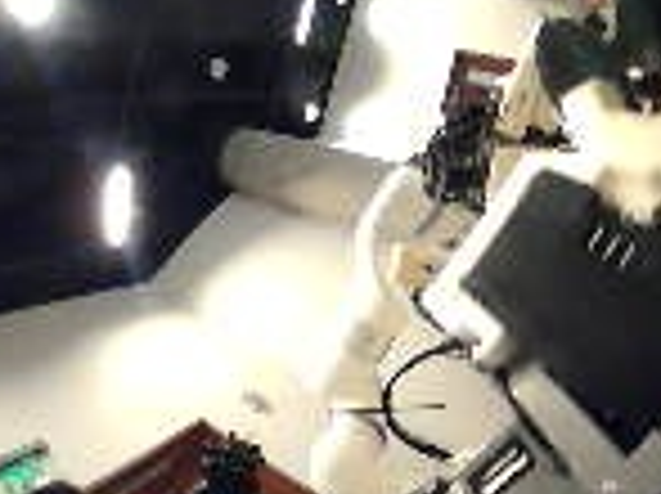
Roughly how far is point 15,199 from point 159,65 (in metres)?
1.52

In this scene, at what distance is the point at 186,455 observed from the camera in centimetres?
160.7

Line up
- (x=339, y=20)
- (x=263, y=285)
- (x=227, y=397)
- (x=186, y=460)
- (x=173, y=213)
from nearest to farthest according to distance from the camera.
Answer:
(x=186, y=460) → (x=227, y=397) → (x=263, y=285) → (x=173, y=213) → (x=339, y=20)

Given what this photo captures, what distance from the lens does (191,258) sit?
295.4cm

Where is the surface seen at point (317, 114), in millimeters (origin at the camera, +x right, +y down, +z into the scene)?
(-153, -1540, 3796)

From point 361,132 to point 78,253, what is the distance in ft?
10.06

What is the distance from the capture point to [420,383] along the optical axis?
6.582 feet

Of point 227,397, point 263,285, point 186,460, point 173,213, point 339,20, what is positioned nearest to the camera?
point 186,460

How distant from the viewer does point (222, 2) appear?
99.06 inches

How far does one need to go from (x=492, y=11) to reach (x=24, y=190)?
184.90 inches

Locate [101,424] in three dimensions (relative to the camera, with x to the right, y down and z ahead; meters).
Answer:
(-1.346, 1.037, 1.598)

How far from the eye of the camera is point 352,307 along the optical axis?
44.6cm

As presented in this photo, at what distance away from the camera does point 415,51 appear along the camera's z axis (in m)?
3.41

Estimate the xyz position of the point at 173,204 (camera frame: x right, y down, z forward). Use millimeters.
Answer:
(-1478, -408, 3010)

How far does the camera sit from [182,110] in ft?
8.88

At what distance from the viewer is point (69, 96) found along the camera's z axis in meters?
1.92

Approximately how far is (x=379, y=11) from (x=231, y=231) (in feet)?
10.20

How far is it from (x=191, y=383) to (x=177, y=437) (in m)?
0.44

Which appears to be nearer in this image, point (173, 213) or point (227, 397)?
point (227, 397)

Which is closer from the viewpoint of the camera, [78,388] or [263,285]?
[78,388]

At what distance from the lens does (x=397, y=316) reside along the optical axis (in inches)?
17.28

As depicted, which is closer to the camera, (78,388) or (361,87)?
(78,388)

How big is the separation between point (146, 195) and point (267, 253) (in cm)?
121.8
